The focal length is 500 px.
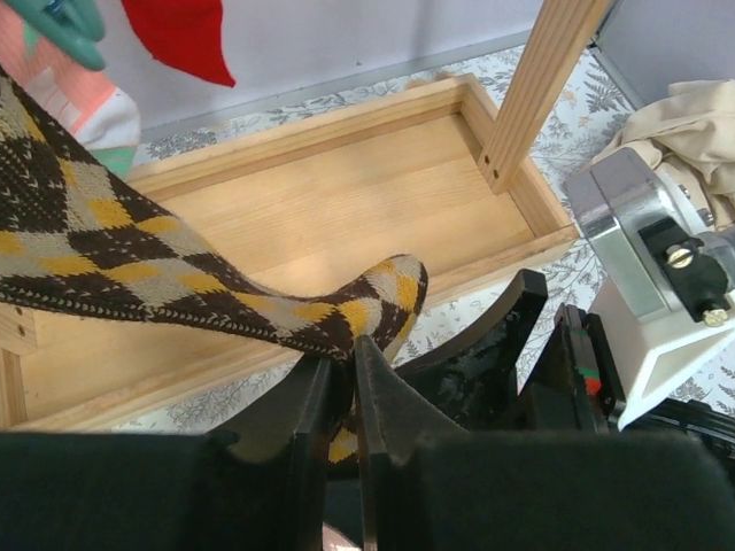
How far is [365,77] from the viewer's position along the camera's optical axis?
64.9 centimetres

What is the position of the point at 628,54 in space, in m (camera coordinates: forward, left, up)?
(0.707, -0.369, 0.313)

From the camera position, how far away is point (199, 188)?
543 millimetres

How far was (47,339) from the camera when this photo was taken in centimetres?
46.6

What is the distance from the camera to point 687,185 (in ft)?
1.718

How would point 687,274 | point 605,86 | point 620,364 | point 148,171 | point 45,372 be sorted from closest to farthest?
point 687,274
point 620,364
point 45,372
point 148,171
point 605,86

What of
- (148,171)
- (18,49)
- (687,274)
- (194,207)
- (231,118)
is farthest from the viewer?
(231,118)

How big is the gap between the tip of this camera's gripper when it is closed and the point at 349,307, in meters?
0.012

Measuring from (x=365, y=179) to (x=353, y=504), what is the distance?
0.430 meters

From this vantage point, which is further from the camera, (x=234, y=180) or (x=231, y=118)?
(x=231, y=118)

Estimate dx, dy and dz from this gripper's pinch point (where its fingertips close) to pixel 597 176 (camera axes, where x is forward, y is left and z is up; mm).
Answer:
(1, -76, 50)

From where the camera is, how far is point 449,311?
1.681 feet

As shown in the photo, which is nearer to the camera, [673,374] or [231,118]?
[673,374]

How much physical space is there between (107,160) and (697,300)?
0.385 meters

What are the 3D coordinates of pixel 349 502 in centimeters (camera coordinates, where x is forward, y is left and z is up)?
(18.5, 0.7, -8.6)

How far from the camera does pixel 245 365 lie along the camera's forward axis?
0.435 meters

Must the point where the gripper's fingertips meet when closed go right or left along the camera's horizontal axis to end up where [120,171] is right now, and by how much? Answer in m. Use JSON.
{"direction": "left", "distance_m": 0.190}

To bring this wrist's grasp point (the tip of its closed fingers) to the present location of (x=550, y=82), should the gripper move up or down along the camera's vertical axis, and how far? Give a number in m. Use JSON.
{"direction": "up", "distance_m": 0.184}

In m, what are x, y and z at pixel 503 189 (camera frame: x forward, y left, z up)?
(0.564, -0.153, 0.097)

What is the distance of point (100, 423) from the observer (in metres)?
0.420

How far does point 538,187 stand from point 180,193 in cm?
38.4

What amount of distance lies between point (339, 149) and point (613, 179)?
46.6 centimetres

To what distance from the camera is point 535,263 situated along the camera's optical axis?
0.522 meters

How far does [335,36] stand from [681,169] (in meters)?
0.417

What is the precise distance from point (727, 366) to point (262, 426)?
579 millimetres

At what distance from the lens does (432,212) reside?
55.5cm

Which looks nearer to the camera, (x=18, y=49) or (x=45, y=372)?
(x=18, y=49)
